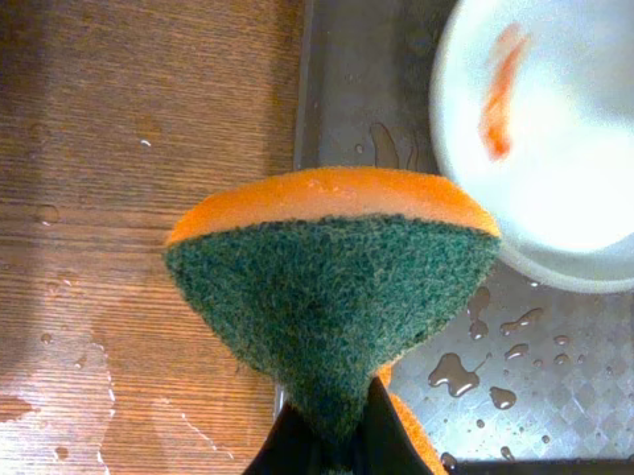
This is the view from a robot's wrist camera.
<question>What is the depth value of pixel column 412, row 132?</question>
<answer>22.6 centimetres</answer>
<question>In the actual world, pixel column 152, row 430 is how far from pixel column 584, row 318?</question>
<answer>24.3 centimetres</answer>
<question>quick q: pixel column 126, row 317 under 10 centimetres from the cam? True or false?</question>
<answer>False</answer>
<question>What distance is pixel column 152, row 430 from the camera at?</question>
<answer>21.6 centimetres</answer>
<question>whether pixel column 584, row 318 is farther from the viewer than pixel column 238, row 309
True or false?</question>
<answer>True</answer>
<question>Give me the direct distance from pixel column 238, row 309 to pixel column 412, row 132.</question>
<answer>18.2 centimetres</answer>
